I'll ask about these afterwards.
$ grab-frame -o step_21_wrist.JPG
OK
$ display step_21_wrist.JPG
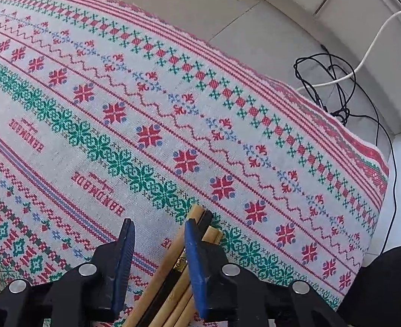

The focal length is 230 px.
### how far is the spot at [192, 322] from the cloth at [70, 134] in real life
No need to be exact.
15 cm

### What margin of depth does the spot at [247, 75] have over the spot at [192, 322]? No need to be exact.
3 cm

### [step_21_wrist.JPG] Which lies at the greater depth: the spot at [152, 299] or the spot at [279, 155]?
the spot at [279, 155]

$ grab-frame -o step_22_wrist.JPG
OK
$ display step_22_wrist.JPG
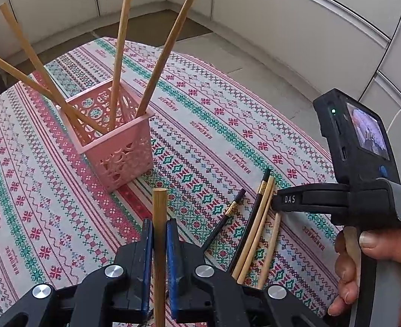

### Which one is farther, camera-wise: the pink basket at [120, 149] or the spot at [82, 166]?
the spot at [82, 166]

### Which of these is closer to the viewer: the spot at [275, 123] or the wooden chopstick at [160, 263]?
the wooden chopstick at [160, 263]

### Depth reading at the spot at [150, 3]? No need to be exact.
106 cm

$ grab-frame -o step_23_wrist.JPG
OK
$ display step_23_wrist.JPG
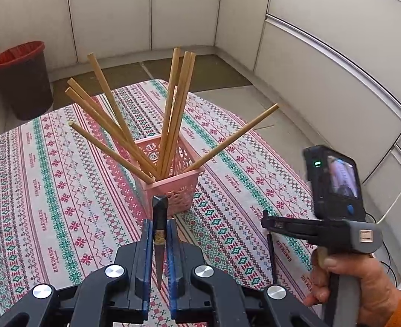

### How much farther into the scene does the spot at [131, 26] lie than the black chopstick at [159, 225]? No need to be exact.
88 cm

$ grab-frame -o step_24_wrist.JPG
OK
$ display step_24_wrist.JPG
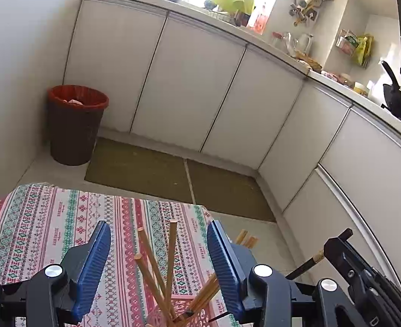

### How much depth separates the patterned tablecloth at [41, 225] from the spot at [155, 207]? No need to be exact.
17 cm

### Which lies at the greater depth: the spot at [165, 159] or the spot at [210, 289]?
the spot at [165, 159]

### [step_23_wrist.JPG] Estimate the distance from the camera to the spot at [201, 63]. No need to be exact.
127 cm

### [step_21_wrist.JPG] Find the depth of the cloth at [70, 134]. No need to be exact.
14 cm

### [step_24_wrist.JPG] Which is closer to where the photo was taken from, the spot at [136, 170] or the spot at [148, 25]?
the spot at [148, 25]

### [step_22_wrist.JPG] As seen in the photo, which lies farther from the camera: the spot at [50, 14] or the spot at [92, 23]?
the spot at [92, 23]

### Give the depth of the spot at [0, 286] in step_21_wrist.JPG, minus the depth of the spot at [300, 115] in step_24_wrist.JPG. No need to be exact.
-106 cm

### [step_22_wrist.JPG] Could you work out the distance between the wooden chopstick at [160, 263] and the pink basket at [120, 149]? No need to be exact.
13 cm

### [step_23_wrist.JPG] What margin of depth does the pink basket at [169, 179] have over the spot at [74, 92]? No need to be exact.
7 cm

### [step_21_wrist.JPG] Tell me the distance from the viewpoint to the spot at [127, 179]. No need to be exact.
14 cm

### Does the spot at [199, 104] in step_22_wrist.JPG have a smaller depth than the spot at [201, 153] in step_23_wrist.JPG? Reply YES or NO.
YES

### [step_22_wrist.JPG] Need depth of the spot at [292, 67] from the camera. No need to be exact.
77 cm

